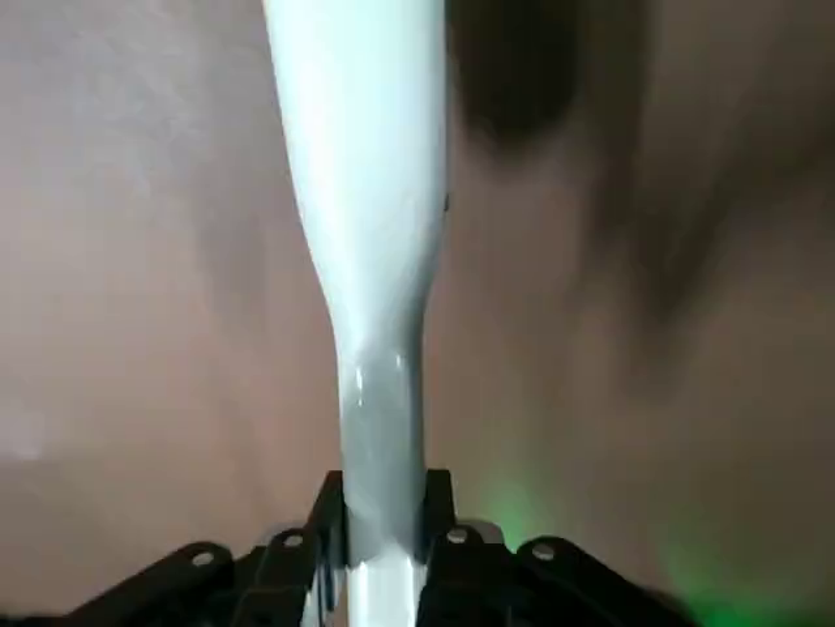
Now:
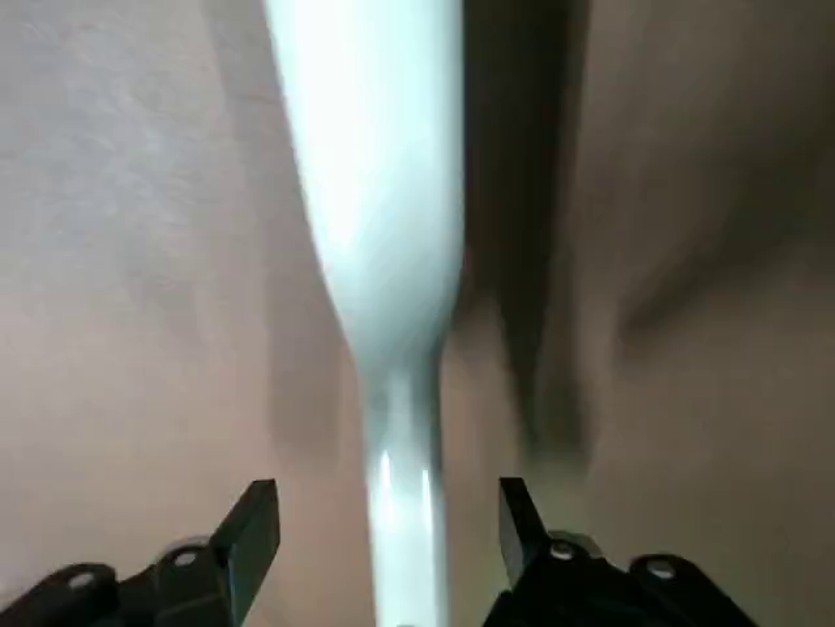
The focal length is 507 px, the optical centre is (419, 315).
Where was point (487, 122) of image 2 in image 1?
[459, 45]
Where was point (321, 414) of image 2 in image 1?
[316, 301]
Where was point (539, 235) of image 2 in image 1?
[501, 148]
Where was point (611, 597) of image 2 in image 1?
on the gripper
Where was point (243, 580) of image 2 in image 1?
on the gripper
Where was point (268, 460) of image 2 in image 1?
[270, 341]
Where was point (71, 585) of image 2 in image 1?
on the gripper
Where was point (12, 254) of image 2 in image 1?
[66, 142]
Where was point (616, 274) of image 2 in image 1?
[565, 187]
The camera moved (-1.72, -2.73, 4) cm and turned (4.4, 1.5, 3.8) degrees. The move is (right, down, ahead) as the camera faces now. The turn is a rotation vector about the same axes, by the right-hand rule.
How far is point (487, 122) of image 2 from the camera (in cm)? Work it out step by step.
In image 1: (459, 45)
Lens distortion: small
Without the rotation = (459, 45) rotated by (-4.4, -1.5, -3.8) degrees = (428, 92)
Shift in x = 428 − 487 = -59 px
Pixels from centre = 428 − 419 = 9 px
Depth = (focal length × move right − pixels from centre × move ahead) / shift = (507 × (-1.72) − 9 × 4) / (-59) = (-872.04 − 36) / (-59) = -908.04 / (-59) = 15.4 cm
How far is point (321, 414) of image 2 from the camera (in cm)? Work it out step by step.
In image 1: (316, 301)
Lens distortion: small
Without the rotation = (316, 301) rotated by (-4.4, -1.5, -3.8) degrees = (303, 347)
Shift in y = 347 − 414 = -67 px
Pixels from centre = 347 − 315 = 32 px
Depth = (focal length × move down − pixels from centre × move ahead) / shift = (507 × (-2.73) − 32 × 4) / (-67) = (-1384.11 − 128) / (-67) = -1512.11 / (-67) = 22.6 cm
